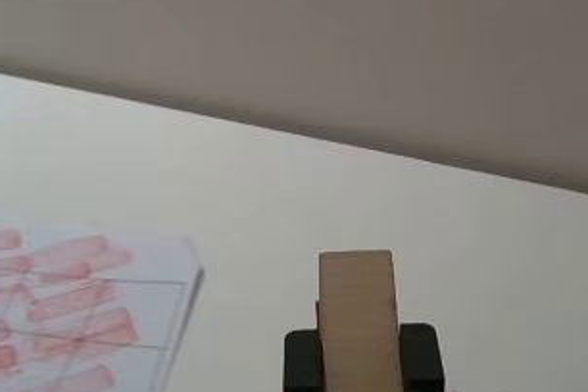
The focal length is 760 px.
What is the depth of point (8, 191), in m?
0.372
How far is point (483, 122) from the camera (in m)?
0.425
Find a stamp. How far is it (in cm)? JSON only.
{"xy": [356, 321], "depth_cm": 16.8}
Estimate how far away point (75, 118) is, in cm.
41.0
